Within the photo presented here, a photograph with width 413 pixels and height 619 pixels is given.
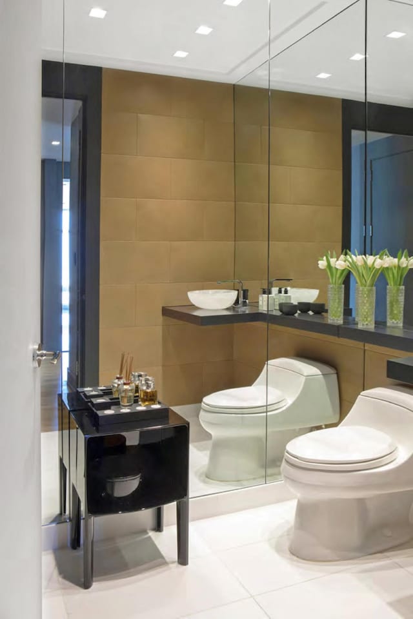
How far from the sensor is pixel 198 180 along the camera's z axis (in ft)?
9.21

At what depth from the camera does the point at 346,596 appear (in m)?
2.17

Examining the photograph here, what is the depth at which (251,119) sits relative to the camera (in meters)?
2.94

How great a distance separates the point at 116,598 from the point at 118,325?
3.76 ft

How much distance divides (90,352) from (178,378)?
466 mm

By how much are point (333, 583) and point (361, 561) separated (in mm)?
228

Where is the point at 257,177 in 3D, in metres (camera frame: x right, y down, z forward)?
(0.27, -0.69, 2.98)

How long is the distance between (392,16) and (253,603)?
274 centimetres

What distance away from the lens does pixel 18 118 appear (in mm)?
1182

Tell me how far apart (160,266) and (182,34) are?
1.12 meters

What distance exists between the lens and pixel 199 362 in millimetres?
2850

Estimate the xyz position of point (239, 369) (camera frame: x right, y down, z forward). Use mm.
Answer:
(169, 309, 2943)

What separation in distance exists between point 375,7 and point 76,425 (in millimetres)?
2442

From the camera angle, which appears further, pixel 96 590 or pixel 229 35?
pixel 229 35

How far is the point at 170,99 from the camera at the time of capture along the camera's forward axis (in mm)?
2717

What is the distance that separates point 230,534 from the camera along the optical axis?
2664 millimetres

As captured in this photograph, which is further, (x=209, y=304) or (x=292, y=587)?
(x=209, y=304)

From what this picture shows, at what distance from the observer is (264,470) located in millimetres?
3035

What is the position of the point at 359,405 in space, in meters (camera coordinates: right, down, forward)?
(0.76, 0.48, 2.83)

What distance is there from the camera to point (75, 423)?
2357 millimetres

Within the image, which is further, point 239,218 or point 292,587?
point 239,218
